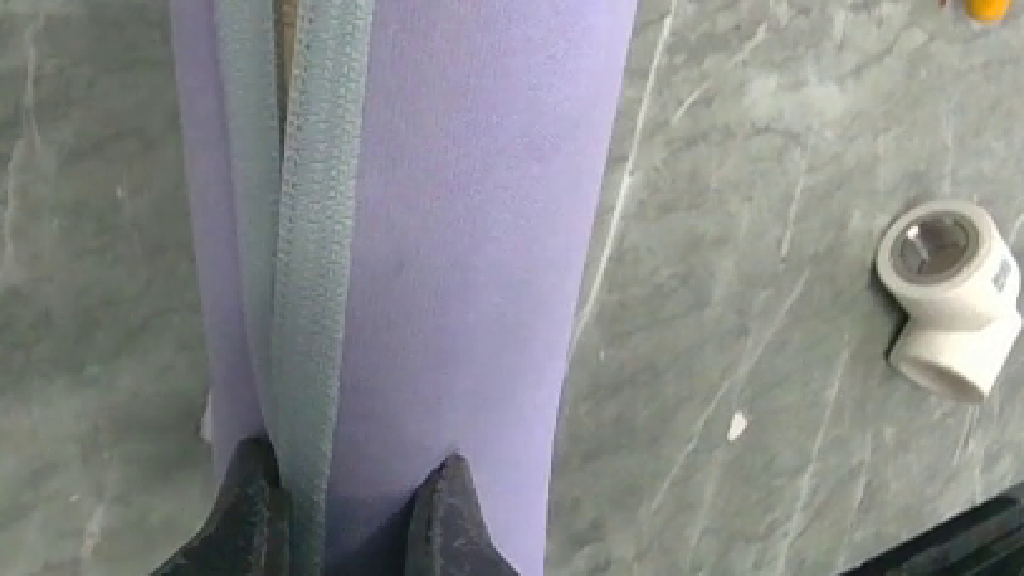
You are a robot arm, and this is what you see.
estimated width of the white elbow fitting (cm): 3.6
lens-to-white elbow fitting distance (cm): 35.4
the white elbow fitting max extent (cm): 6.8
